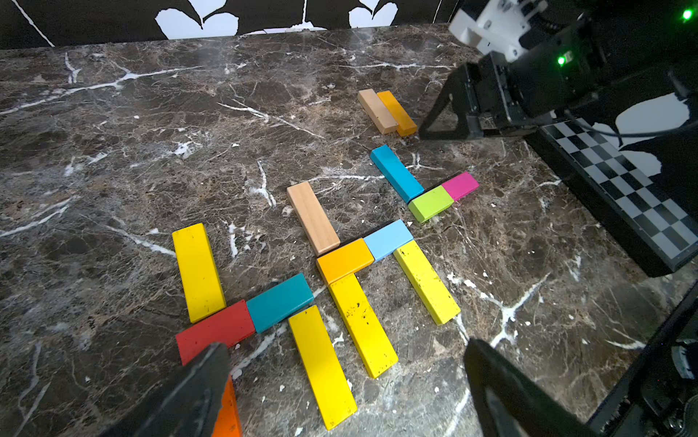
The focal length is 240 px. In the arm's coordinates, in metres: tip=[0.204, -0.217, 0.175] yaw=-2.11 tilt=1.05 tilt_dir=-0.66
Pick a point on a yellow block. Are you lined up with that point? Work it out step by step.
Yellow block: at (333, 396)
Where the gripper would land if it went straight down: (311, 367)
Gap right in the picture: about 0.020 m
Gap up in the picture: about -0.020 m
Picture right, in the arm's axes = (cos(yaw), sin(yaw)) = (cos(-2.11), sin(-2.11)) = (-0.513, -0.858)
Picture up, in the arm's axes = (-sin(yaw), cos(yaw)) = (0.858, -0.513)
Move = gap right * picture right + gap up * picture up = 0.020 * (-0.513, -0.858) + (-0.020) * (0.858, -0.513) = (-0.027, -0.007) m
Target = tip + move = (0.204, -0.217) + (-0.027, -0.007) = (0.177, -0.224) m
Length of the move = sqrt((-0.027)^2 + (-0.007)^2) = 0.028 m
Lined up (within 0.02 m)? 0.028 >= 0.02, so no
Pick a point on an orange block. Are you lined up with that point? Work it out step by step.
Orange block: at (226, 421)
Where the gripper would land if it went straight down: (311, 367)
Gap right in the picture: about -0.064 m
Gap up in the picture: about -0.034 m
Picture right, in the arm's axes = (cos(yaw), sin(yaw)) = (cos(-2.11), sin(-2.11)) = (-0.513, -0.858)
Picture up, in the arm's axes = (-sin(yaw), cos(yaw)) = (0.858, -0.513)
Move = gap right * picture right + gap up * picture up = -0.064 * (-0.513, -0.858) + (-0.034) * (0.858, -0.513) = (0.004, 0.072) m
Target = tip + move = (0.204, -0.217) + (0.004, 0.072) = (0.208, -0.145) m
Length of the move = sqrt(0.004^2 + 0.072^2) = 0.072 m
Lined up (within 0.02 m)? 0.072 >= 0.02, so no
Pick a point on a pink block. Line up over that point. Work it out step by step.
Pink block: at (461, 185)
Where the gripper would land if it went straight down: (311, 367)
Gap right in the picture: about 0.209 m
Gap up in the picture: about 0.217 m
Picture right, in the arm's axes = (cos(yaw), sin(yaw)) = (cos(-2.11), sin(-2.11)) = (-0.513, -0.858)
Picture up, in the arm's axes = (-sin(yaw), cos(yaw)) = (0.858, -0.513)
Move = gap right * picture right + gap up * picture up = 0.209 * (-0.513, -0.858) + 0.217 * (0.858, -0.513) = (0.079, -0.291) m
Target = tip + move = (0.204, -0.217) + (0.079, -0.291) = (0.283, -0.508) m
Length of the move = sqrt(0.079^2 + (-0.291)^2) = 0.302 m
Lined up to begin with (within 0.02 m)? 0.302 >= 0.02, so no
